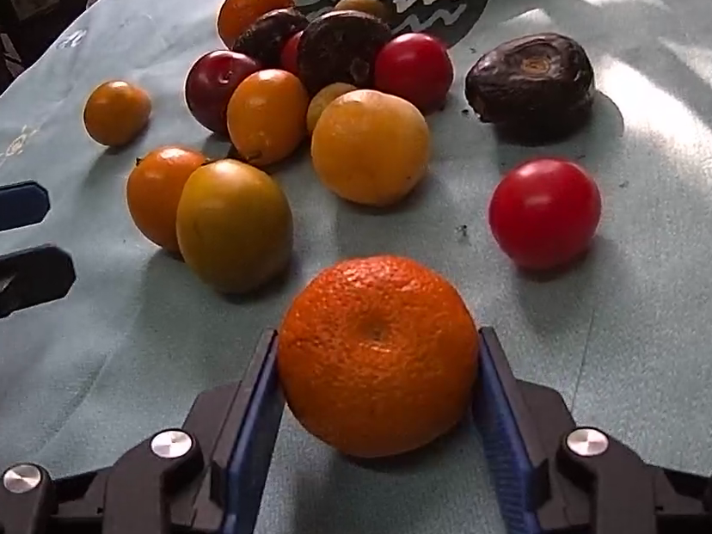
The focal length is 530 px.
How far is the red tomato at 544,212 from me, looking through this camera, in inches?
5.0 inches
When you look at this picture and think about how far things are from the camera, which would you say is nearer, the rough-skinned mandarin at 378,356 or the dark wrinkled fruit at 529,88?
the rough-skinned mandarin
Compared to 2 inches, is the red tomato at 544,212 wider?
no
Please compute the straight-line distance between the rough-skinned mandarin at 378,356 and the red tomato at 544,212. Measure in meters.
0.057 meters
